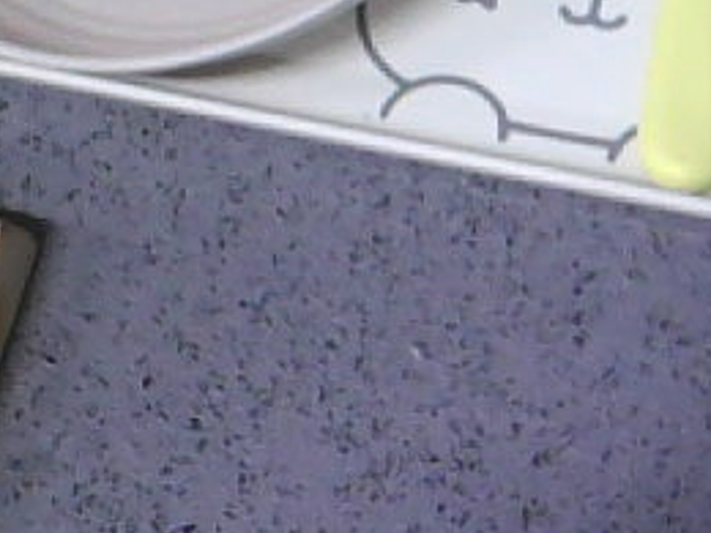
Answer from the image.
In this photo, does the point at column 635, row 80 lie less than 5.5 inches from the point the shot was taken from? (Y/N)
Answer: N.
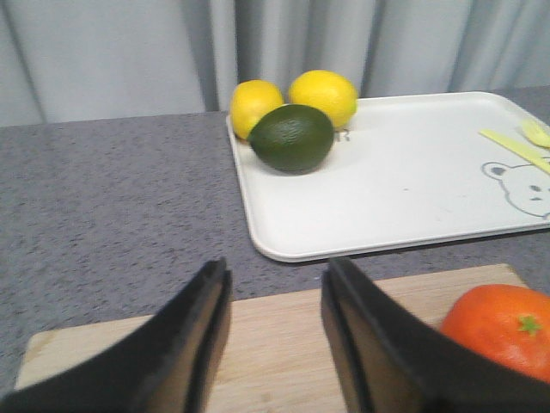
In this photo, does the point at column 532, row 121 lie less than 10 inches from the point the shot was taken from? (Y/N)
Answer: N.
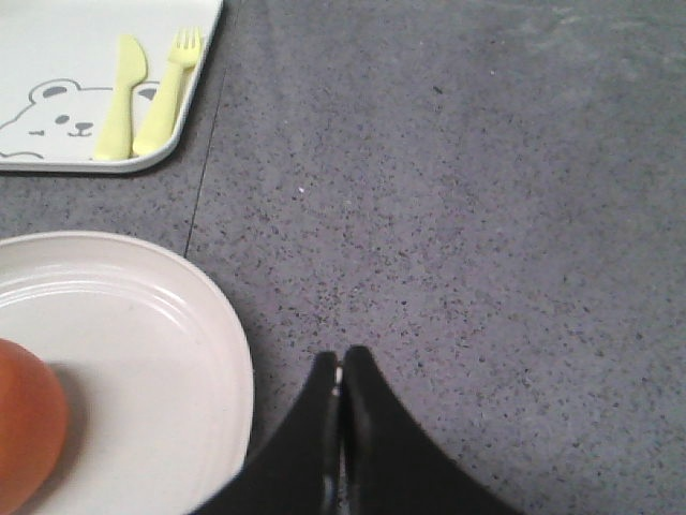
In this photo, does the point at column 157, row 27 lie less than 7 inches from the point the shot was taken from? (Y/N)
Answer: N.
